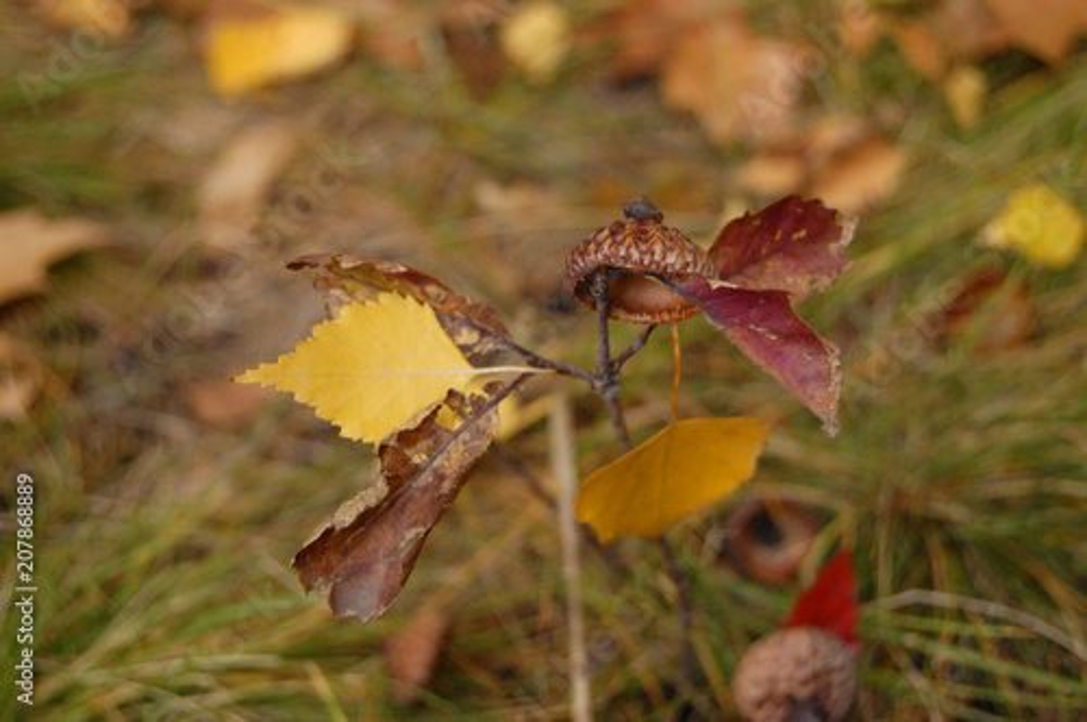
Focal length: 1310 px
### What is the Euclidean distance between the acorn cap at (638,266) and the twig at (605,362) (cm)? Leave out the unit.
2.3

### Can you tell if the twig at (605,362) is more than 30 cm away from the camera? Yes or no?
no

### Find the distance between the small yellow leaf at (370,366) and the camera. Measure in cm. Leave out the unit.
17.4

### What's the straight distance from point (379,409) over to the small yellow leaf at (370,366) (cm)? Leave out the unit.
0.6

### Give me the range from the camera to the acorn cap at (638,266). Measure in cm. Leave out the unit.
15.9

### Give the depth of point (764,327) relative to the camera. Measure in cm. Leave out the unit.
16.1

